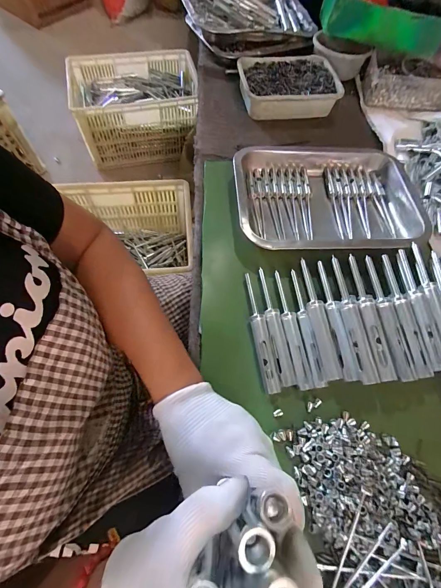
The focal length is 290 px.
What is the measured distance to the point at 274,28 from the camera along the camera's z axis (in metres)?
0.597

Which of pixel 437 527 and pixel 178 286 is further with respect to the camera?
pixel 178 286

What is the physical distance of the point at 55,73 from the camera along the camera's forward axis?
1557 millimetres

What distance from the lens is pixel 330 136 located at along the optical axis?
0.555 m

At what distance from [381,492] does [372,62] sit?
72.9cm

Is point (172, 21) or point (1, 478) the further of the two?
point (172, 21)

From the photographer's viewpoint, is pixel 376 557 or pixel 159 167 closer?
pixel 376 557

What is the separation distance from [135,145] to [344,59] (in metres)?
0.788

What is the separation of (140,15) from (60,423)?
6.352 feet

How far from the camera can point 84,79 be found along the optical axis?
107.1 cm

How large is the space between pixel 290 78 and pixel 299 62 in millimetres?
42

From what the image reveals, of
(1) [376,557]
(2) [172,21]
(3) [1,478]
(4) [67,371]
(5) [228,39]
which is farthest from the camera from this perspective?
(2) [172,21]

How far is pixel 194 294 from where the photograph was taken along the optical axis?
0.386m

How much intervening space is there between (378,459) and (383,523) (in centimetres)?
5.2

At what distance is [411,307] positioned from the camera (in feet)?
1.075

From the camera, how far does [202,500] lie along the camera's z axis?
0.567ft

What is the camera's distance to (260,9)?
602 millimetres

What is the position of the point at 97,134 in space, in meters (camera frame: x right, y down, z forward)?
(-0.432, -0.562, 1.025)

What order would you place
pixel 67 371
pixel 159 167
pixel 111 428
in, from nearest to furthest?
1. pixel 67 371
2. pixel 111 428
3. pixel 159 167

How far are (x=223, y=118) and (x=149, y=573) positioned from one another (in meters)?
0.590

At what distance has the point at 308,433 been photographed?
0.304 m

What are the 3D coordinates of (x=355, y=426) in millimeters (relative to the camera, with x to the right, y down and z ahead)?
(143, 140, 308)

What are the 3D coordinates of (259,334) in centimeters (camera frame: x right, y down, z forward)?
(4.4, 4.7, 33.3)
